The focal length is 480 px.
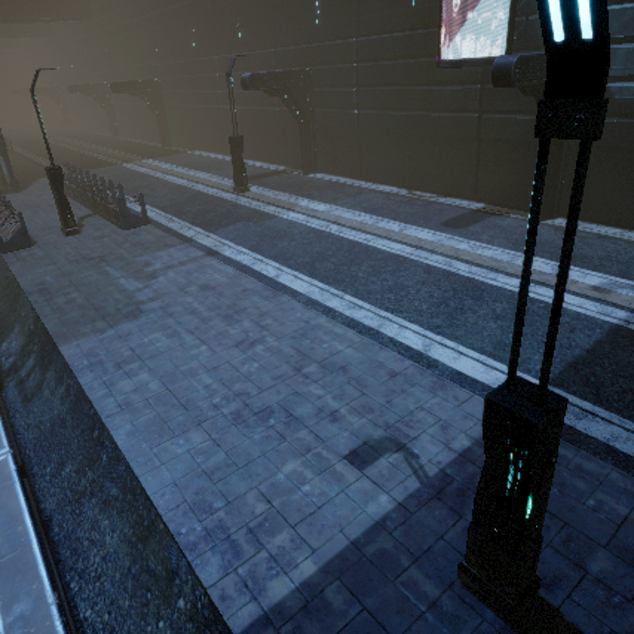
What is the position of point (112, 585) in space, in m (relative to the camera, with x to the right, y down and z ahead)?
(-2.72, 3.51, 6.40)

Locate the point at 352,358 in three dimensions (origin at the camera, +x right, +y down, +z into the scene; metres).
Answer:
(0.65, 0.75, 9.19)

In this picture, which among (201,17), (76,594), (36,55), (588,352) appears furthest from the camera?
(36,55)

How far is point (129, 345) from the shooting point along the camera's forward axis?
32.9ft

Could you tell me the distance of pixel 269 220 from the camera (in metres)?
17.3

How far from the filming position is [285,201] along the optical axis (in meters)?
19.5

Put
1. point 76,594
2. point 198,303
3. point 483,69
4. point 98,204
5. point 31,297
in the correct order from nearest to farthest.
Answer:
point 76,594 → point 198,303 → point 31,297 → point 483,69 → point 98,204

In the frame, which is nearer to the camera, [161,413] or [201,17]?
[161,413]

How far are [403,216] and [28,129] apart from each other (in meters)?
61.7

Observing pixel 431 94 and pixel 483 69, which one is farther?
pixel 431 94

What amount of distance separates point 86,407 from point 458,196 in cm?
1527

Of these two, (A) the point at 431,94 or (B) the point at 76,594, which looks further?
(A) the point at 431,94

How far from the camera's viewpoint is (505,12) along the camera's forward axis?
1458 cm

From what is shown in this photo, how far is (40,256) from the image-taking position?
1532cm

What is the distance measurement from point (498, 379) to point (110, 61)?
45.8 m

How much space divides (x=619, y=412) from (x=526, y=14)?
40.6ft

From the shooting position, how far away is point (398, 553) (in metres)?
5.72

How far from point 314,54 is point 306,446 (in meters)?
19.7

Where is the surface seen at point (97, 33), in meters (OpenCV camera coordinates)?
(-19.88, -25.67, 40.19)

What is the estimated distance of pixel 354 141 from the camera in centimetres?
2148

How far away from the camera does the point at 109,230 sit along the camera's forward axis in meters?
17.4

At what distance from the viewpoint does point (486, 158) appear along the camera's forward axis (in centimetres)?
1692

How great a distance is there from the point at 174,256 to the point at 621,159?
13.5 meters
